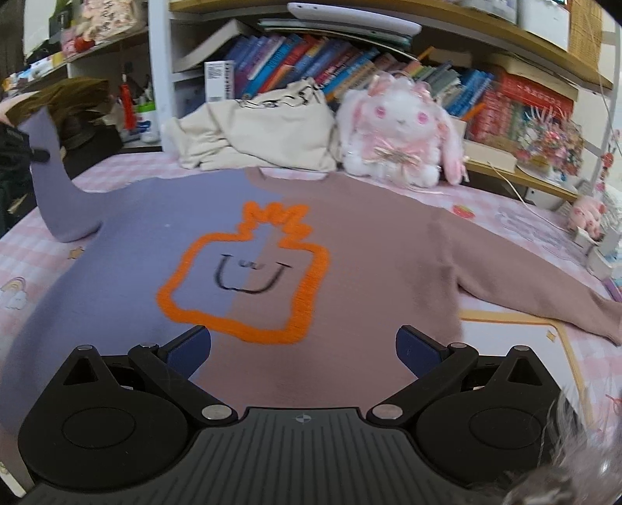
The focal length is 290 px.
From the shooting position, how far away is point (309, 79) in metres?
0.477

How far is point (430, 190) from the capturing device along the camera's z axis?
0.431 meters

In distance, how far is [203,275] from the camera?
25.9 cm

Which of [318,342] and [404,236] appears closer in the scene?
[318,342]

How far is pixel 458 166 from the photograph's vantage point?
1.333 ft

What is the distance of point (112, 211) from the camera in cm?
33.3

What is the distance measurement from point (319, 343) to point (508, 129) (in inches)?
22.41

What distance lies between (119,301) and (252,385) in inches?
5.92

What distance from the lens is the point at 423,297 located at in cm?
23.9

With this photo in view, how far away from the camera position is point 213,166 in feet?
1.533

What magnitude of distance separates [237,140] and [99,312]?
0.374 m

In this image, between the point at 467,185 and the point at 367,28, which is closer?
the point at 367,28

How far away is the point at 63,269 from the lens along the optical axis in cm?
26.6

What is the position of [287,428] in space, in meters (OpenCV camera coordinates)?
(-0.003, 0.035, 0.053)

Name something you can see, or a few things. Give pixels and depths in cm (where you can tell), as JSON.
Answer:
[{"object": "sweater", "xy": [272, 241], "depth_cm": 30.3}, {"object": "pink sleeve", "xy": [544, 299], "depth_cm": 23.1}, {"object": "cream garment", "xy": [264, 132], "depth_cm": 47.3}, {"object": "purple sleeve", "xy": [51, 183]}, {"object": "pink checked tablecloth", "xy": [27, 249]}]

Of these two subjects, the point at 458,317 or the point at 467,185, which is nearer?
the point at 458,317

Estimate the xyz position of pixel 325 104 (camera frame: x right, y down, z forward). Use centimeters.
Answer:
(4.5, -28.1, 47.7)

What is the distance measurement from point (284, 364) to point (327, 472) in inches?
6.16
